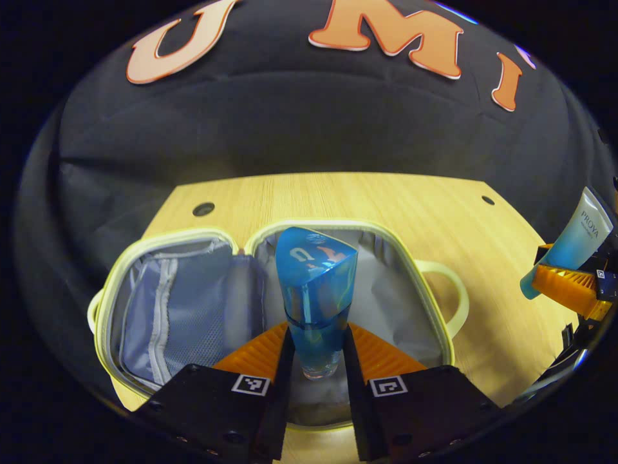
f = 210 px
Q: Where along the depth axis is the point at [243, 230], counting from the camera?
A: I'd say 424 mm.
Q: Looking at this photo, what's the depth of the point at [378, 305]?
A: Depth: 268 mm.
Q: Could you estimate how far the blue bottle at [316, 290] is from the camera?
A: Close to 82 mm.
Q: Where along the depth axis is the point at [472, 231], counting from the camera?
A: 433 mm, roughly.
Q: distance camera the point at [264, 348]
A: About 99 mm from the camera.
